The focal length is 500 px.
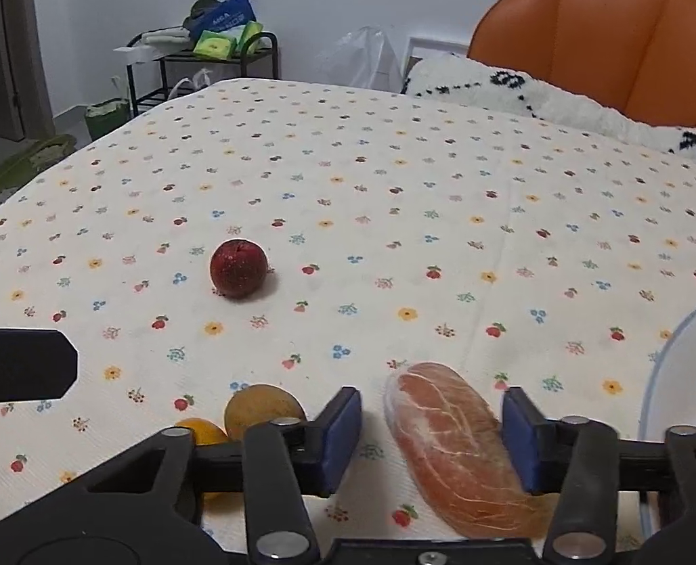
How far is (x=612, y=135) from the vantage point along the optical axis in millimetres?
557

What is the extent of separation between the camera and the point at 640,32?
0.572m

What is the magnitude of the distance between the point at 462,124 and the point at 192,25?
1.658 m

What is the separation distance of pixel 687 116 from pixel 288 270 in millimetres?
603

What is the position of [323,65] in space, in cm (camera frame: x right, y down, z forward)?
(-9.1, -65.8, 144.5)

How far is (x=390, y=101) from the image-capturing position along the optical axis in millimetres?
414

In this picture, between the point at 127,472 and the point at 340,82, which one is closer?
the point at 127,472

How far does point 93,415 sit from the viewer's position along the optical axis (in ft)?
0.561

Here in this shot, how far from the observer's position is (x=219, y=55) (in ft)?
5.279

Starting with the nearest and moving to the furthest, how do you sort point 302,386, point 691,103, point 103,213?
point 302,386, point 103,213, point 691,103

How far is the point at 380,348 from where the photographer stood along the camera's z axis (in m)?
0.196

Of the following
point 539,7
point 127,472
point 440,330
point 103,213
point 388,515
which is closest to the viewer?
point 127,472

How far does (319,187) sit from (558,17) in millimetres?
575

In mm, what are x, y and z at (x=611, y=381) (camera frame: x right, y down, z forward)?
(102, 40, 175)

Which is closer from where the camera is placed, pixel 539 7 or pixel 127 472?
pixel 127 472

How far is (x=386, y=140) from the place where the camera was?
13.75 inches

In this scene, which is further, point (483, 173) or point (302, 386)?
point (483, 173)

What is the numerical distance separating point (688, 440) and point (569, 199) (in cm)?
23.7

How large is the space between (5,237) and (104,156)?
108 mm

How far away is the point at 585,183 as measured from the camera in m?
0.305

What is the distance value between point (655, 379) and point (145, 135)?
38.2 cm

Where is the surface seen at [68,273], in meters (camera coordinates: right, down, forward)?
(-0.148, -0.004, 0.237)

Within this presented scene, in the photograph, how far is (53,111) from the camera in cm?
229.6
